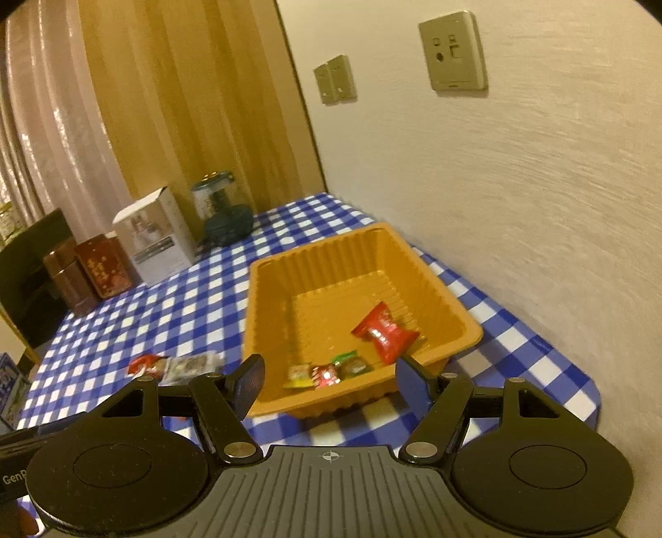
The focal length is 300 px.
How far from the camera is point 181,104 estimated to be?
0.607 meters

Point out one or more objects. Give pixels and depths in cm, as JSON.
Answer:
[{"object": "big red packet", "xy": [384, 328], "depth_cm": 32.4}]

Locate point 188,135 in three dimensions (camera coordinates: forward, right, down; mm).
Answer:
(653, -345, -372)

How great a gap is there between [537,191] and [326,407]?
279 mm

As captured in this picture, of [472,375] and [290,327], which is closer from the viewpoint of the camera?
[472,375]

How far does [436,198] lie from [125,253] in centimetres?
65.0

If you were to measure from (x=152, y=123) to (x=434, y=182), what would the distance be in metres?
0.669

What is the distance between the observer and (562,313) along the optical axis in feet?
0.807

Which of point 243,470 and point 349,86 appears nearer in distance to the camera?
point 243,470

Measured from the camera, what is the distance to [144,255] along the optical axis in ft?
2.038

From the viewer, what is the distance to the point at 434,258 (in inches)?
17.91

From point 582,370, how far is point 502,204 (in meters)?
0.196

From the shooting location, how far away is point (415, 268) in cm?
34.5

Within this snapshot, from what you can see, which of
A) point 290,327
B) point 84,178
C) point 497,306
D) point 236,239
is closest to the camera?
point 497,306

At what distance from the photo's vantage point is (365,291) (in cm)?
43.9

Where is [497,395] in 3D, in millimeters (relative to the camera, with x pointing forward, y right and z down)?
(78, 50, 33)

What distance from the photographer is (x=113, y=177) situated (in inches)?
50.63

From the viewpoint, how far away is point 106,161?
4.031 ft
